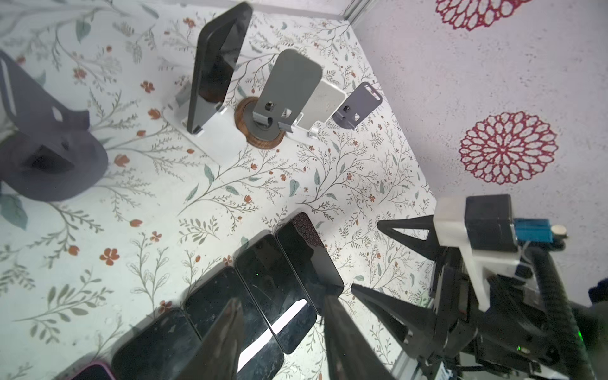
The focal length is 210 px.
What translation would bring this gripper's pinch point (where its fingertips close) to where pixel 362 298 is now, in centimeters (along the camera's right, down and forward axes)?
(8.4, 6.2, 13.8)

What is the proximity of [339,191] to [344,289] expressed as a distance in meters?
0.17

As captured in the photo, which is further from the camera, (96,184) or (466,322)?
(96,184)

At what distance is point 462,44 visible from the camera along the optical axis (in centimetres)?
52.3

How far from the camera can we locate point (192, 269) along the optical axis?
26.8 cm

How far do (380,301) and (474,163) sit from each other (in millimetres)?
591

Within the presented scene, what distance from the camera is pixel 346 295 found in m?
0.38

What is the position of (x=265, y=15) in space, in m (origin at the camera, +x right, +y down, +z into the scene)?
(-0.045, -0.351, 0.462)

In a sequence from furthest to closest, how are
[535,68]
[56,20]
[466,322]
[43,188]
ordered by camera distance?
[535,68]
[56,20]
[43,188]
[466,322]

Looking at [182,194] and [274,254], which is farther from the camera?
[274,254]

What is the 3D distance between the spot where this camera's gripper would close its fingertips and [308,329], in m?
0.27

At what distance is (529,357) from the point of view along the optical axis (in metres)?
0.18

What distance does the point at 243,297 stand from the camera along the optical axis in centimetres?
28.0

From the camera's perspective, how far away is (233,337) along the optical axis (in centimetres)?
7.5

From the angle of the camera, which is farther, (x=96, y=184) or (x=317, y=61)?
(x=317, y=61)

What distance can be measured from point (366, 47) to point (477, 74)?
314mm

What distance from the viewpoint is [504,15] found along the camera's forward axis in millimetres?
462

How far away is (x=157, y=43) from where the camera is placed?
1.058 feet

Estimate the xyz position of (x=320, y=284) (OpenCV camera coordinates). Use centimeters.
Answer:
(5.6, 14.8, 34.7)

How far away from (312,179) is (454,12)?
21.23 inches

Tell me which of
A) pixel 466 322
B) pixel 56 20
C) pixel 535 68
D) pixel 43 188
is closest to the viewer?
pixel 466 322

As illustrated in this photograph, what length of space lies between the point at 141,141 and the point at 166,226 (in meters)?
0.11

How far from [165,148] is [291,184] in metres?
0.20

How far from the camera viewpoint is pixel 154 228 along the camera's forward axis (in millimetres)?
260

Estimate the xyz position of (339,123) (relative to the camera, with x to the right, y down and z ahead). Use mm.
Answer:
(123, -140, 486)

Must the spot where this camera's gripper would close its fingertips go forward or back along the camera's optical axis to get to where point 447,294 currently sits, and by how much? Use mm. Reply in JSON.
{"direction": "forward", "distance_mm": 97}

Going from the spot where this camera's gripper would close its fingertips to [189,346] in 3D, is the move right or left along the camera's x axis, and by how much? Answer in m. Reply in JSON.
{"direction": "left", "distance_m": 0.107}
